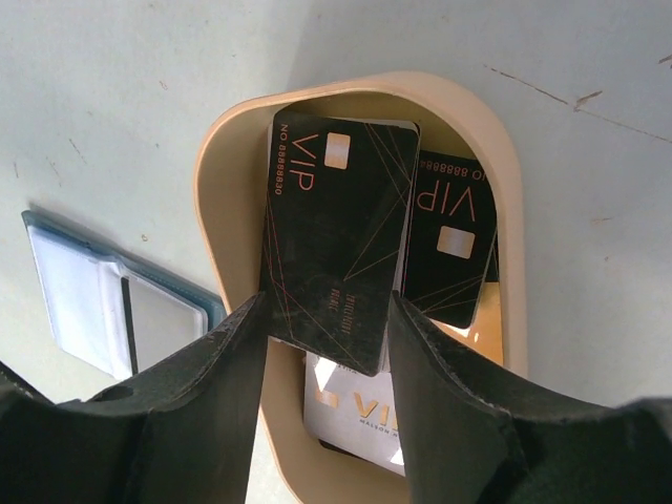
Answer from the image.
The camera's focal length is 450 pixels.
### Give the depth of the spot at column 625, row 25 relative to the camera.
I'd estimate 118 mm.

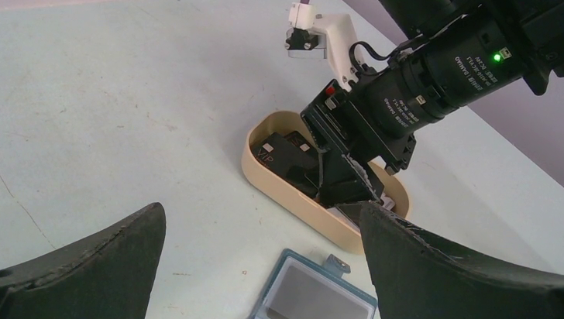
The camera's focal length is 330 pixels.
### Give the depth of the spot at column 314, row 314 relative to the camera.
I'd estimate 293 mm.

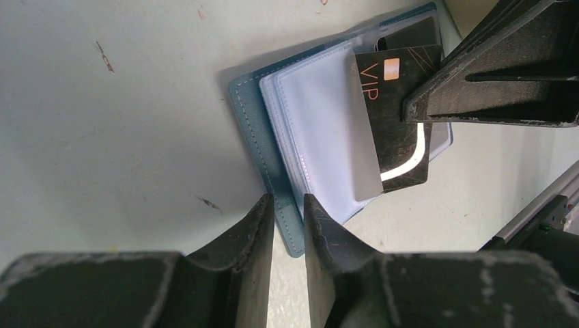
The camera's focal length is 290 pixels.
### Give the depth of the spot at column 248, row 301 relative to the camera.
I'd estimate 62 mm.

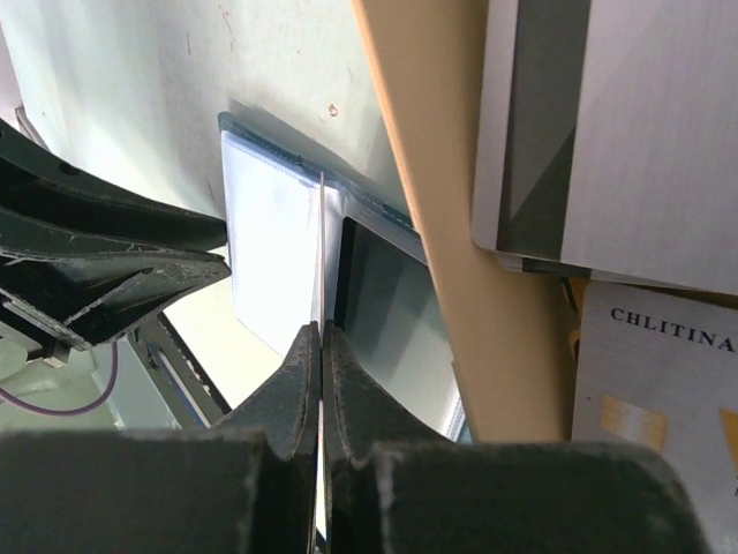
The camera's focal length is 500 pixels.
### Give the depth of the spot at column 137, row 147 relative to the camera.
I'd estimate 316 mm.

